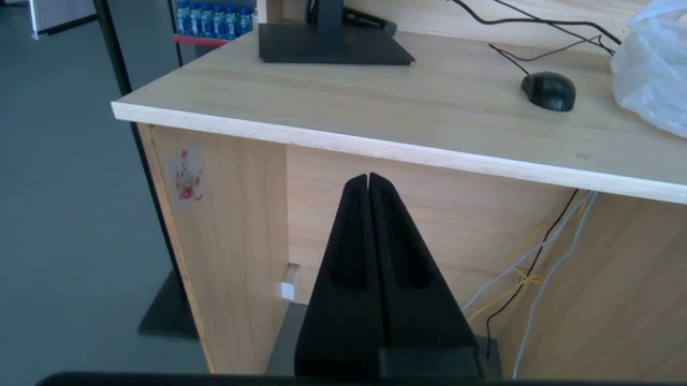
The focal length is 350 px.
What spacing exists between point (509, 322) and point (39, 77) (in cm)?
293.0

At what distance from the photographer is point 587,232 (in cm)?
80.4

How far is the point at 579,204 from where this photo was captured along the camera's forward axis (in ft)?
2.747

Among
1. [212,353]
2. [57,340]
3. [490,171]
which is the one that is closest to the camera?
[490,171]

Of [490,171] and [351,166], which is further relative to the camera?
[351,166]

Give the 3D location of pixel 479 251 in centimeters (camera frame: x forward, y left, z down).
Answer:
(101.9, -41.9, 15.7)

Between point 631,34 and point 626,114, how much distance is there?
5.89 inches

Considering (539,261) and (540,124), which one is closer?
(540,124)

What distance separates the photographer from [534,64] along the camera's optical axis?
59.4 cm

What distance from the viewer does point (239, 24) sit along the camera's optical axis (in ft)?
5.485

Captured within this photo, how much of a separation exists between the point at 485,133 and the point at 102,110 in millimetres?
2286

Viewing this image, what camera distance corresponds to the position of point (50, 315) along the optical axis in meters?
1.191

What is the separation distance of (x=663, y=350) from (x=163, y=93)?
0.853 metres

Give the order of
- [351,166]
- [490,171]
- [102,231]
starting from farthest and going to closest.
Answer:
[102,231] → [351,166] → [490,171]

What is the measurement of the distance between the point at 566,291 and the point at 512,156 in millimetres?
714

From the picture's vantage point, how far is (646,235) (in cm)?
64.5

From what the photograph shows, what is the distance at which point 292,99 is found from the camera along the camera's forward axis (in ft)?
1.292

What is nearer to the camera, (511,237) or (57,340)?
(511,237)

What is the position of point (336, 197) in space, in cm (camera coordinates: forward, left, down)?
(97.8, 0.1, 0.0)

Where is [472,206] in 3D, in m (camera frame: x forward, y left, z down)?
(0.936, -0.367, 0.023)

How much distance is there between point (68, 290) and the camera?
125.9 centimetres

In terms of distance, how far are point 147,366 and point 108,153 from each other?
3.833 feet

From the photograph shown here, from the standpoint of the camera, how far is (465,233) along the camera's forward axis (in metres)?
0.990
